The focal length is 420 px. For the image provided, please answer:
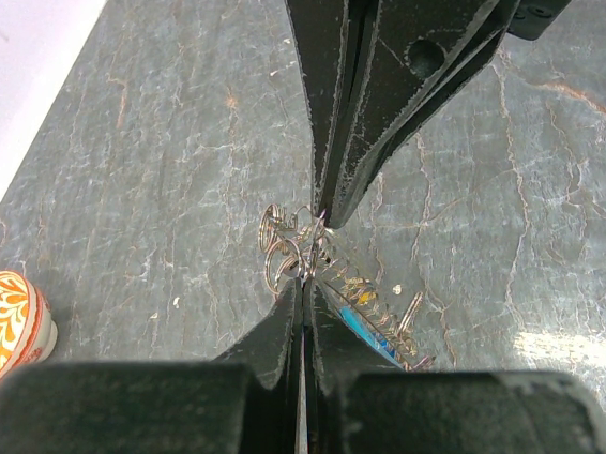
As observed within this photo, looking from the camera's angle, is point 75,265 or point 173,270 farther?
point 75,265

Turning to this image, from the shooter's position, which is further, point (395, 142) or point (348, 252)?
point (348, 252)

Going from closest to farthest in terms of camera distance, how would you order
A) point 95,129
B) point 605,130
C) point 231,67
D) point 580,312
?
point 580,312 → point 605,130 → point 231,67 → point 95,129

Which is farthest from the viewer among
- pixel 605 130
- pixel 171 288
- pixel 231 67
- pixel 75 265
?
pixel 231 67

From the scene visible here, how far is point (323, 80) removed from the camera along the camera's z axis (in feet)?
0.342

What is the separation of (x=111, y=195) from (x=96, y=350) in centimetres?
17.9

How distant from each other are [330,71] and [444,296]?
23.6 cm

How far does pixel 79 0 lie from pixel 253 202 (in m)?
0.560

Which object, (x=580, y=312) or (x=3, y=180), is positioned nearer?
(x=580, y=312)

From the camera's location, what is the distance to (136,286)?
1.353ft

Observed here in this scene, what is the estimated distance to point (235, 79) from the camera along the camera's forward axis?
49.0 centimetres

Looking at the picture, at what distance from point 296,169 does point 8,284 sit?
30.9 centimetres

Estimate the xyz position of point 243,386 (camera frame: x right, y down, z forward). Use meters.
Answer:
(-0.005, 0.014, 0.036)

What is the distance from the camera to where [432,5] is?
73 millimetres

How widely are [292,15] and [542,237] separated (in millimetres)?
265

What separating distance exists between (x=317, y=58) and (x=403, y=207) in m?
0.255

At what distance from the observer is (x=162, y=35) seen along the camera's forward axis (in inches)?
23.26

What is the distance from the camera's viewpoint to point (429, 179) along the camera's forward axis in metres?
0.342

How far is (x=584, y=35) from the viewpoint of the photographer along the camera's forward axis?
0.345 meters

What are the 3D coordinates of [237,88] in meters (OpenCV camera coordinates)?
(-0.075, -0.158, 0.482)

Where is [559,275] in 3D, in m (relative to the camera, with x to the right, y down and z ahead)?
(0.172, 0.033, 0.276)

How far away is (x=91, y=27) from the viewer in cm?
68.8

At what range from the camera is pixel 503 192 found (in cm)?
31.5
